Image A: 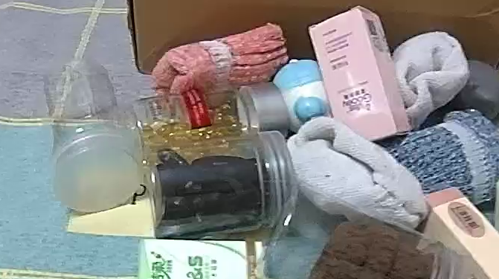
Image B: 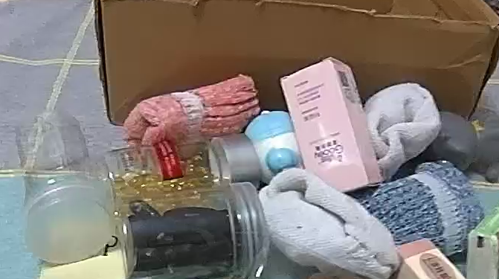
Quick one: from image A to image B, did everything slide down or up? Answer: down
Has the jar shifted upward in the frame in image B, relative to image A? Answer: no
